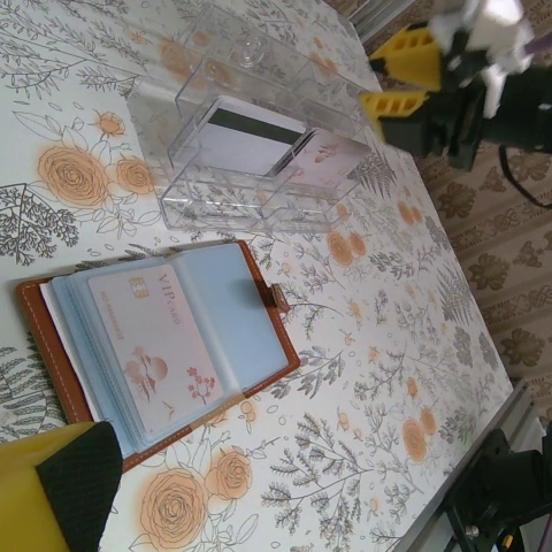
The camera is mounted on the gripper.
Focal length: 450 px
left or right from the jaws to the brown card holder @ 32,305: left
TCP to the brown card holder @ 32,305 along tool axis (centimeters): 11.3
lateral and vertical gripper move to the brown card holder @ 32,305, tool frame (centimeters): left 14.2; down 3.2
